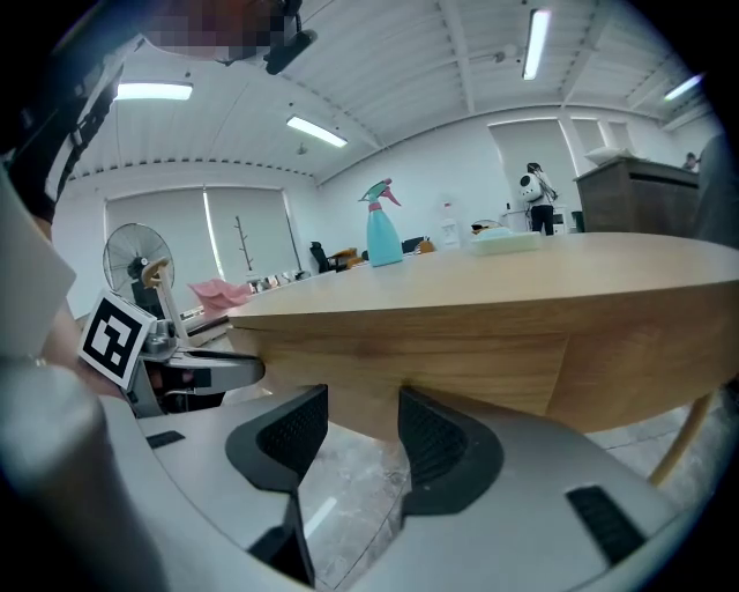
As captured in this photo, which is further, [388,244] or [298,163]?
[298,163]

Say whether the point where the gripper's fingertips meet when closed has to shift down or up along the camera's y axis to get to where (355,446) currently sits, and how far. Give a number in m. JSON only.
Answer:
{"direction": "down", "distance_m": 0.382}

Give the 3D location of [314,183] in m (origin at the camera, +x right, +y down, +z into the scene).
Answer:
(-1.311, -2.983, 3.846)

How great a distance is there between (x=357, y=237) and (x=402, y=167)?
71.17 inches

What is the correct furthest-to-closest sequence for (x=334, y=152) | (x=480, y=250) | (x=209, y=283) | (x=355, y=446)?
(x=334, y=152), (x=209, y=283), (x=355, y=446), (x=480, y=250)

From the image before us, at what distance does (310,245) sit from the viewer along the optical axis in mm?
3797

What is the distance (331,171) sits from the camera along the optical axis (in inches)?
139.68

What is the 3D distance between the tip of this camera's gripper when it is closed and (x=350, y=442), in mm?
514

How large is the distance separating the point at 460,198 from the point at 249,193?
4.004 m

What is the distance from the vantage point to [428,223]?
3.088 meters

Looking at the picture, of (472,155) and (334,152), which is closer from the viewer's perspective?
(472,155)

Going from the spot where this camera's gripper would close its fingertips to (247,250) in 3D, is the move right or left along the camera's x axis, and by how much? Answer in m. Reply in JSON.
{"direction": "left", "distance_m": 2.194}

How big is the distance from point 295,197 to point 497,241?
4.376 metres

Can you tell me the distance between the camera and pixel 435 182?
9.070 feet

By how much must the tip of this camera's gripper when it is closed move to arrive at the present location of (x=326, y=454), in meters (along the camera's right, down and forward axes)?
(-0.114, 0.414, 0.311)

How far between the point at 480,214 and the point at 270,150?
394.2 centimetres

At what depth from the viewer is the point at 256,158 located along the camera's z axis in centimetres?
238.6

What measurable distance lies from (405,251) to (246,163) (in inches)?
142.31

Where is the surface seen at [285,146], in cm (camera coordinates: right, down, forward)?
(-144.5, -277.3, 235.4)

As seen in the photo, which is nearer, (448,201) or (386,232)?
(386,232)

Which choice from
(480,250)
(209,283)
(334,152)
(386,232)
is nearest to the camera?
(480,250)

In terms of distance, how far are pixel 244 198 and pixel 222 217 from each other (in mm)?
613

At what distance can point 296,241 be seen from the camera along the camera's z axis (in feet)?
11.874

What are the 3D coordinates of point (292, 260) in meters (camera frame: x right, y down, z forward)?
(-1.611, -0.872, 3.600)

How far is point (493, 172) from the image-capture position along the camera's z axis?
223.2 centimetres

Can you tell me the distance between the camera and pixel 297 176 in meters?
3.442

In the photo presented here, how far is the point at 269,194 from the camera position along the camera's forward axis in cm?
309.0
